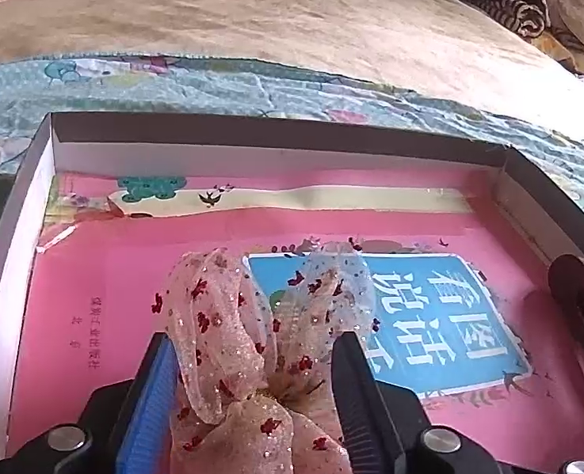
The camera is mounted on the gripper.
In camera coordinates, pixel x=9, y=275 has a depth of 16 cm.
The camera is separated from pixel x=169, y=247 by 22 cm.
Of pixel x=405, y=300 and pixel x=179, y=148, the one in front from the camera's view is pixel x=405, y=300.
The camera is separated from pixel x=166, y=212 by 24 cm.
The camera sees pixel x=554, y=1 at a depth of 142 cm.
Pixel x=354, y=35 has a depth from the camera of 61 cm.
